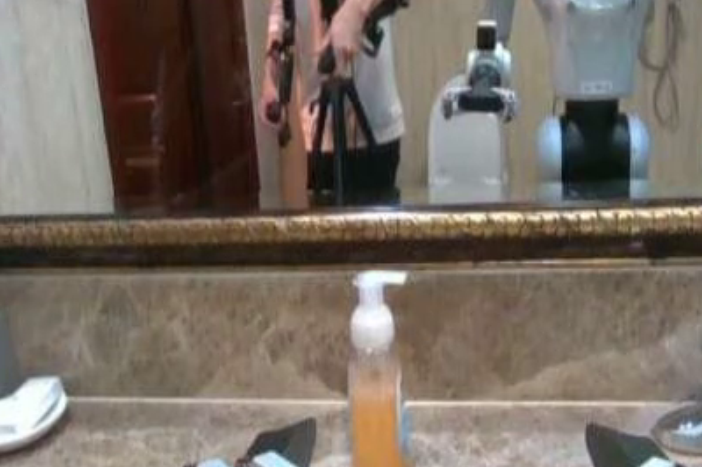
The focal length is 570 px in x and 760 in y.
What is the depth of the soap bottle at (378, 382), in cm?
52.6
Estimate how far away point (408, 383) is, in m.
0.633
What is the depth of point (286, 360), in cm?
64.2
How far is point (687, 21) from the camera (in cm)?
254.5
